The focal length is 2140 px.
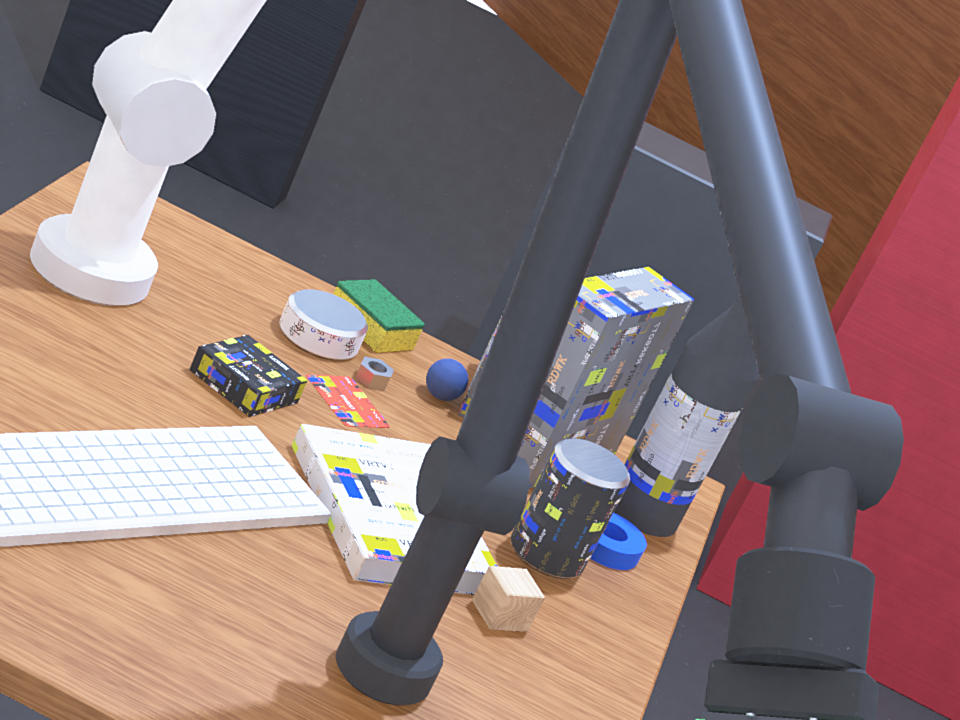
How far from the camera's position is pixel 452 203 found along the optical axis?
5102mm

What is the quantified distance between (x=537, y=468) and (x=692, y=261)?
1.721 meters

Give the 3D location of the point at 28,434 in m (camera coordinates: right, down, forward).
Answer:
(-0.373, 0.062, 1.765)

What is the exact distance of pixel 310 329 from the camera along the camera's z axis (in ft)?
6.920

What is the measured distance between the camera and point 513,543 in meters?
1.947

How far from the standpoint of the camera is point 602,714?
1.778 m

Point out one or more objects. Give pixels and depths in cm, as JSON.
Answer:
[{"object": "book", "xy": [372, 500], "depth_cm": 187.6}, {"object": "ball", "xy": [447, 379], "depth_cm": 212.6}]

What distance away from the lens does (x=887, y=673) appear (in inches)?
153.83

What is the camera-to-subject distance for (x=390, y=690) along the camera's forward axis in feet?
5.436

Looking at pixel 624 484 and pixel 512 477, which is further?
pixel 624 484

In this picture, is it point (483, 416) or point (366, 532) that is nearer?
point (483, 416)

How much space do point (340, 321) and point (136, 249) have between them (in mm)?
215

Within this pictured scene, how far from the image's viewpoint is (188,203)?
4.503 m

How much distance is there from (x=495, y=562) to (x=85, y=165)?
2.273 ft

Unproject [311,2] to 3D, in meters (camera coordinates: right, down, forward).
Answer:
(-0.352, -0.748, 4.466)

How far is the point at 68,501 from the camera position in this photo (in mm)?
1699

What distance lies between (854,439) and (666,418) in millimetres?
893

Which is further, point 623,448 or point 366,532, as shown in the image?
point 623,448
